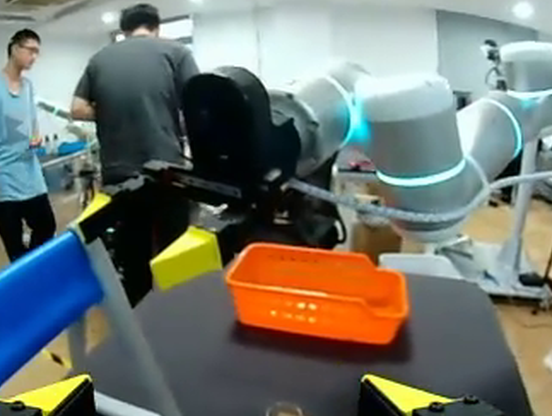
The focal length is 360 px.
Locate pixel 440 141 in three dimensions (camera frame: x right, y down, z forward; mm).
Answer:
(157, -66, 319)

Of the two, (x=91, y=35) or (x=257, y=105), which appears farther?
(x=91, y=35)

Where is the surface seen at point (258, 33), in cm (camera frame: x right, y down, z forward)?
(-18.2, -267.1, 510.0)

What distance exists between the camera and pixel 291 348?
1.750 feet

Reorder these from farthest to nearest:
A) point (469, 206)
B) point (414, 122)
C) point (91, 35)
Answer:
point (91, 35) > point (469, 206) > point (414, 122)

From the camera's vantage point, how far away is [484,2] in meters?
3.61

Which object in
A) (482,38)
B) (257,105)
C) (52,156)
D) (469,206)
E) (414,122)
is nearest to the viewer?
(257,105)

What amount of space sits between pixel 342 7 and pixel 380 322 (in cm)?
529.5

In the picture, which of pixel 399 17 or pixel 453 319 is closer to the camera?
pixel 453 319

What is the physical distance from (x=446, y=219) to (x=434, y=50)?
5362 millimetres

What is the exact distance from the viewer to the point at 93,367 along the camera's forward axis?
1.521ft

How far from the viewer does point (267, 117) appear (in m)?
0.27

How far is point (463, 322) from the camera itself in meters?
0.59

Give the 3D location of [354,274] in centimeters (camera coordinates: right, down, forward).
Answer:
(14.8, 12.1, 65.8)

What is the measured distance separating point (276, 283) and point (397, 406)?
2.053 ft

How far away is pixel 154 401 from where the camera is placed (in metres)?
0.34

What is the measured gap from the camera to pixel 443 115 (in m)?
0.31

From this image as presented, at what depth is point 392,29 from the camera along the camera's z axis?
4673 mm

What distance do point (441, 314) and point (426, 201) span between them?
0.38 m

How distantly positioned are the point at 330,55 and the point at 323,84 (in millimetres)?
5077

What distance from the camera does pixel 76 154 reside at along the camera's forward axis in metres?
2.79

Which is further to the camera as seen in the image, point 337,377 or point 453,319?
point 453,319

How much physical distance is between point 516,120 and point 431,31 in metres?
5.21
